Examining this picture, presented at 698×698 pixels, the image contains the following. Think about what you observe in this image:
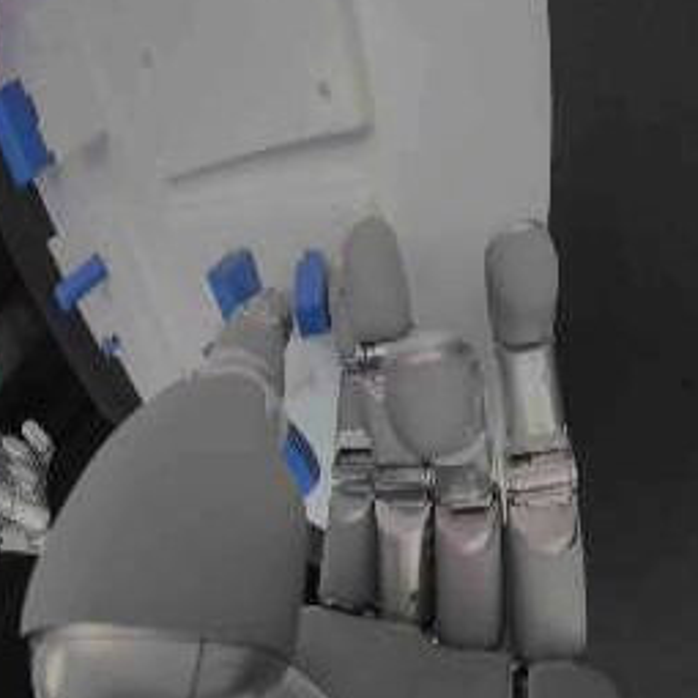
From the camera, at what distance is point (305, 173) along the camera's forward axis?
132 millimetres

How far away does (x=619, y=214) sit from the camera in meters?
0.094

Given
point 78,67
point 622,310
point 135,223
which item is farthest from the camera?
point 135,223

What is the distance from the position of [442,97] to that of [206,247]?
0.415ft

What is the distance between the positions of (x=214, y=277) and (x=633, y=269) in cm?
15.1

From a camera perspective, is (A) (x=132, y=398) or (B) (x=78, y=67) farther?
(A) (x=132, y=398)

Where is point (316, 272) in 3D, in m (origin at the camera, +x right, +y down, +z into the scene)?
(-0.012, -0.022, 0.133)

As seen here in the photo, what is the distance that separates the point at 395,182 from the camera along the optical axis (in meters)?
0.121

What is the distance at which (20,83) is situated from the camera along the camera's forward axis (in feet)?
0.588

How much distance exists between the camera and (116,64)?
138 mm

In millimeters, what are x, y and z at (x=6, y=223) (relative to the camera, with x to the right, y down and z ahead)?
(-488, -162, 390)

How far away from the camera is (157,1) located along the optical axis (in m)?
0.110

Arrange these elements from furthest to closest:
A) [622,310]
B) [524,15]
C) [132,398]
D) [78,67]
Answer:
[132,398] → [78,67] → [622,310] → [524,15]

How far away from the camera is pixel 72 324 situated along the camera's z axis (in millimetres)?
428

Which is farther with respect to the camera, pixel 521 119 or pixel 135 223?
pixel 135 223

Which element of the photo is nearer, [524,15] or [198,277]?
[524,15]

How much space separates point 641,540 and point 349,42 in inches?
8.08

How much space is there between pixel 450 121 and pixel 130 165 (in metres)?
0.169

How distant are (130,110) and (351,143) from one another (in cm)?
11.8

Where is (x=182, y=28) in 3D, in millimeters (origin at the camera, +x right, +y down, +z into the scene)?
(-59, -97, 113)

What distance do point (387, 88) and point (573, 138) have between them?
2.20 inches

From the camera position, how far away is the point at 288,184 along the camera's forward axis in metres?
0.137

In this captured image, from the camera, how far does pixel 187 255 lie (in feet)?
0.627
